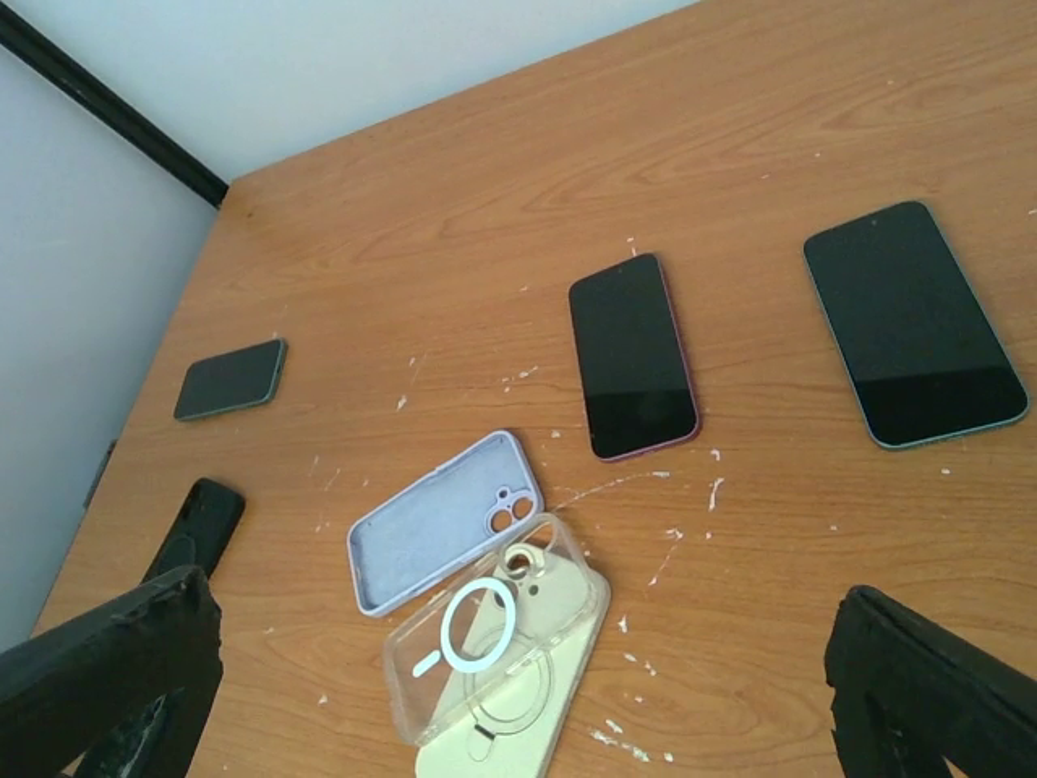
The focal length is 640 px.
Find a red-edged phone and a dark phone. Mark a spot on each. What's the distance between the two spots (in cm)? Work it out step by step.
Red-edged phone: pixel (632, 354), depth ≈ 42.2 cm
Dark phone: pixel (230, 378), depth ≈ 65.2 cm
Difference in the image plane ≈ 37.3 cm
Depth difference = 65.2 - 42.2 = 23.0 cm
Total distance = √(difference in the image plane² + depth difference²) = √(37.3² + 23.0²) = 43.8 cm
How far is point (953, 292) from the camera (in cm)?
33.9
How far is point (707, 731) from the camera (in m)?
0.313
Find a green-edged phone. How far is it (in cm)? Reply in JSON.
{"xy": [913, 324], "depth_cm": 34.2}
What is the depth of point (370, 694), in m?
0.416
